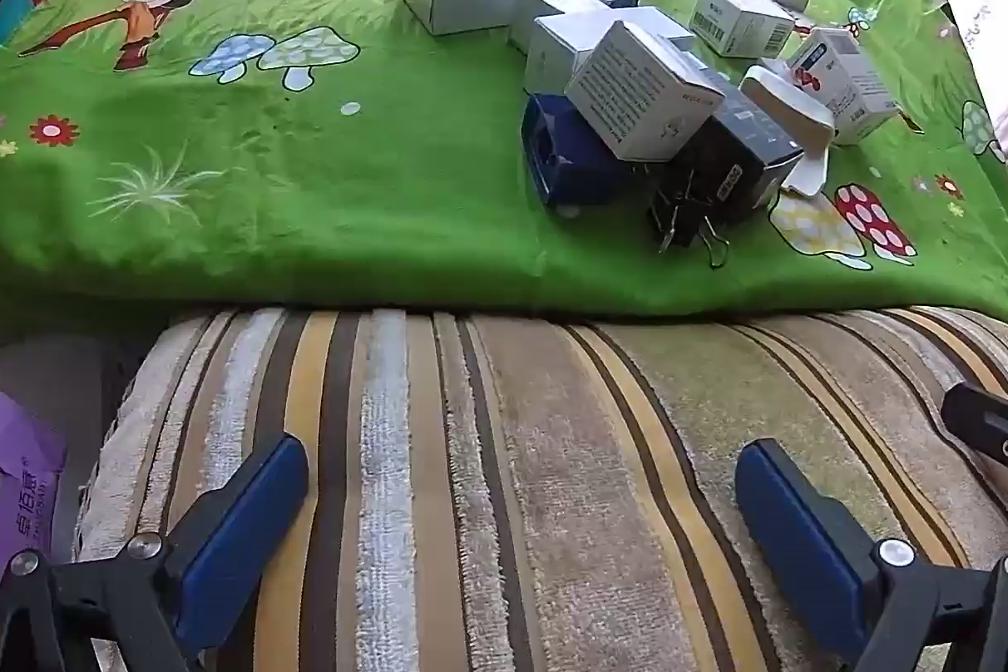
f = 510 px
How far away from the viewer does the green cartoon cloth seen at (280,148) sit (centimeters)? approx. 20.4 cm
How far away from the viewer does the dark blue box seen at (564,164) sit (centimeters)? approx. 18.9 cm
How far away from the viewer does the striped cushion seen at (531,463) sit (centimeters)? approx. 11.1 cm
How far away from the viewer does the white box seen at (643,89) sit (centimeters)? approx. 17.4 cm
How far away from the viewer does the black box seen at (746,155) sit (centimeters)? approx. 19.0 cm
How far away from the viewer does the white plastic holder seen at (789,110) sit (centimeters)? approx. 25.0 cm
